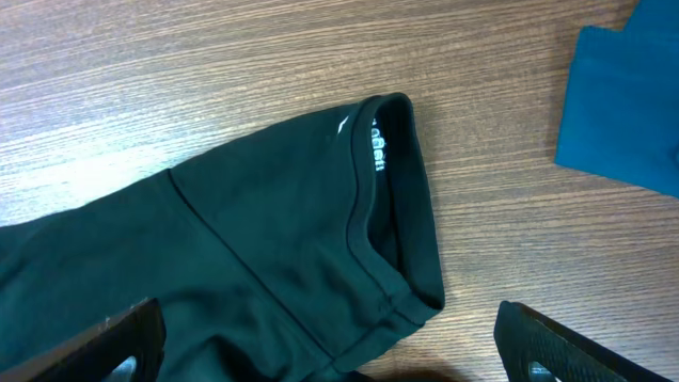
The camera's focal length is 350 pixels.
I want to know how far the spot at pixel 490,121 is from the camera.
about 0.211 meters

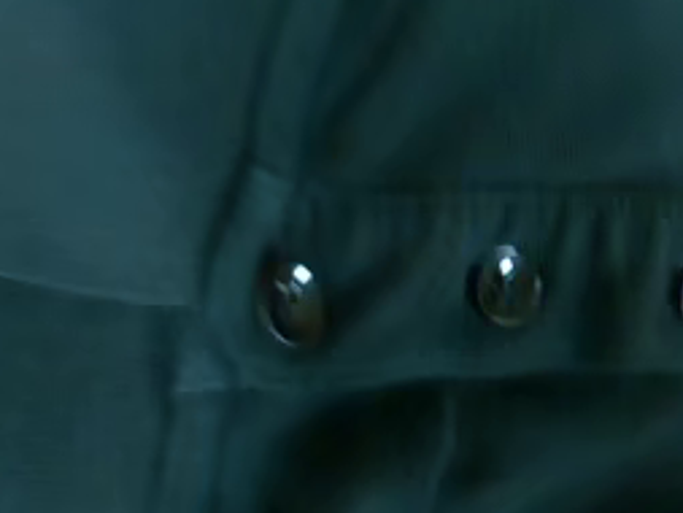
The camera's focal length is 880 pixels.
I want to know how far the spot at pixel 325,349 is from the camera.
about 0.132 meters

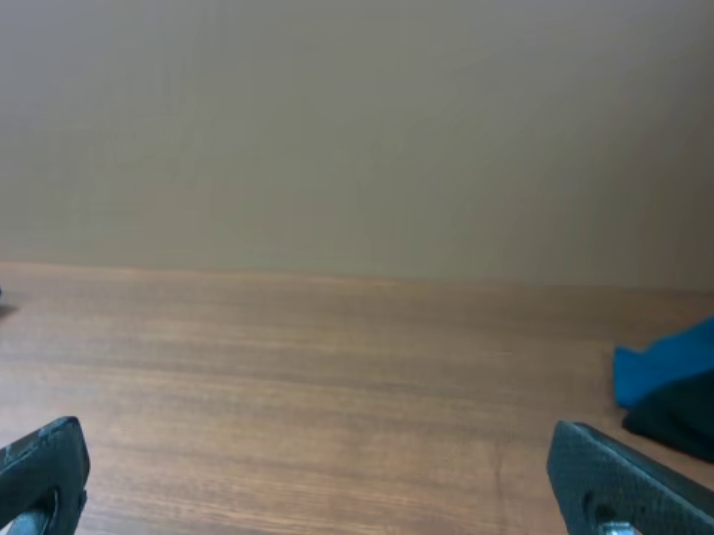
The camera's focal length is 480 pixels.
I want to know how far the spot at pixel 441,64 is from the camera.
about 0.527 meters

